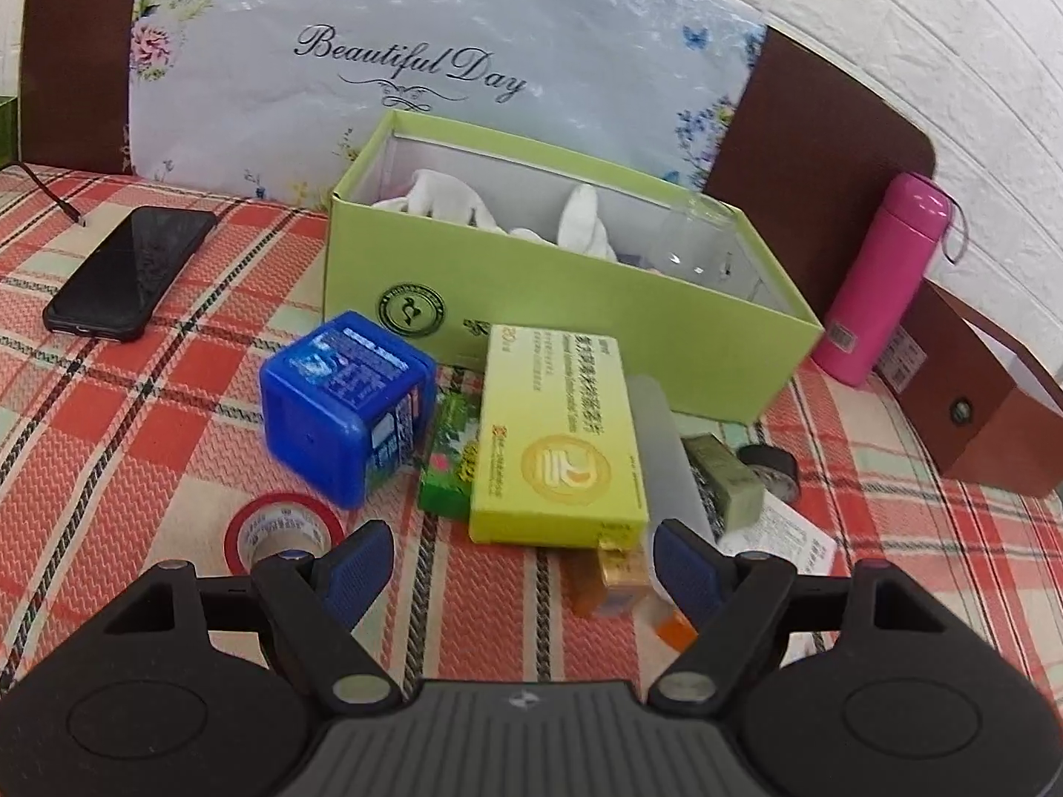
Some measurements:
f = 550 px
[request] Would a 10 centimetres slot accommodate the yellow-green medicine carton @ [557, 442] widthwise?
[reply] Yes.
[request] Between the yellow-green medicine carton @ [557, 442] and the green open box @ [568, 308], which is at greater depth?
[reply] green open box
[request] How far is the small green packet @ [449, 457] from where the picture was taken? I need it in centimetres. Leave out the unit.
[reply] 23.4
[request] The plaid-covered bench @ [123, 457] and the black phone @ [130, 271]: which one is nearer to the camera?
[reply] plaid-covered bench
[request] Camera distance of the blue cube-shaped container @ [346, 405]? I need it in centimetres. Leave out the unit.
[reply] 19.3
